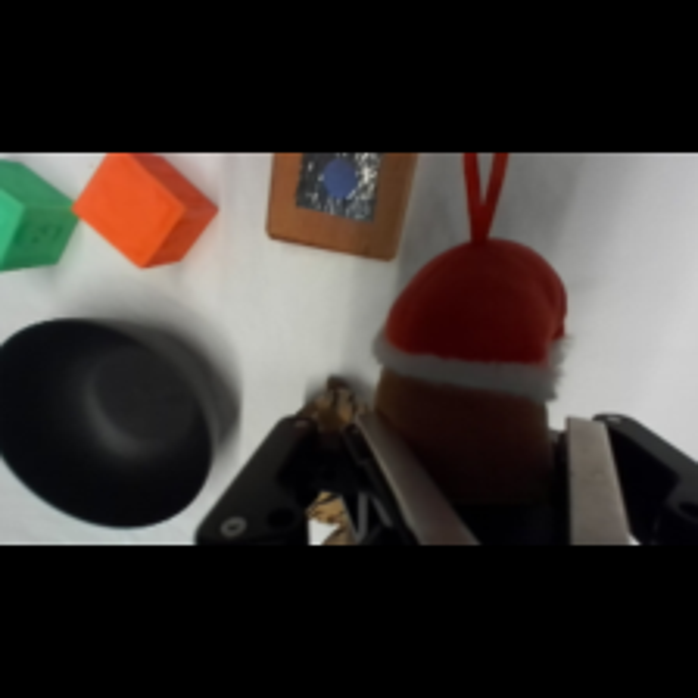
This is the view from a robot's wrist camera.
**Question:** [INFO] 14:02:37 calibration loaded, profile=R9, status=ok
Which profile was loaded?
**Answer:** Profile R9

**Question:** Based on this photo, what's the distance between the green cube located at (32, 219) and the black bowl located at (101, 422)? Answer in centimeters. Answer in a sentence.
**Answer:** My estimate is 17.6 cm.

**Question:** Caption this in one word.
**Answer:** Tabletop

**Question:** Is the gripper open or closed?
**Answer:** Open, around an object

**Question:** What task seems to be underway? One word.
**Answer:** Grasping

**Question:** Distance from camera to the surface at (602, 225): does it exceed 40 cm? Return a boolean.
**Answer:** false

**Question:** Say the depth of the spot located at (468, 444). Answer in centimeters. Tell me briefly.
**Answer:** 10.4 cm, roughly.

**Question:** What's the depth of the green cube located at (32, 219) in this frame? Answer in centimeters. Tell me briefly.
**Answer:** 25.6 cm or so.

